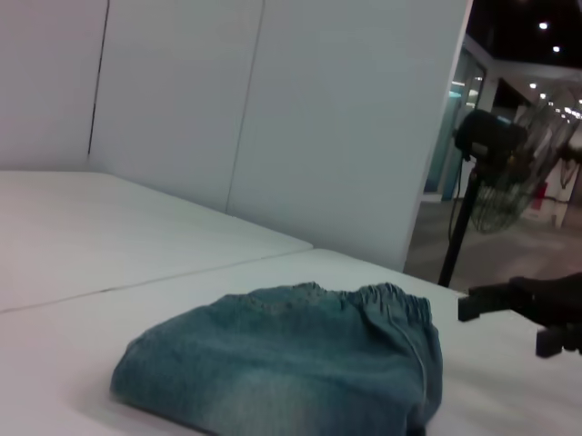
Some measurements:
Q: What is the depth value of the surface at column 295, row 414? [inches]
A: Roughly 14.8 inches.
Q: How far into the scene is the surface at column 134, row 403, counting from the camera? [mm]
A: Approximately 394 millimeters.
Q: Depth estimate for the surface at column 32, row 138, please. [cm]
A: 115.3 centimeters, roughly.
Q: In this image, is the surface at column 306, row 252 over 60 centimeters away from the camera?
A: Yes
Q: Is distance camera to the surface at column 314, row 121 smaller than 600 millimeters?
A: No
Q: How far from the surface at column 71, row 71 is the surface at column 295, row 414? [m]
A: Around 1.033 meters, point to point.
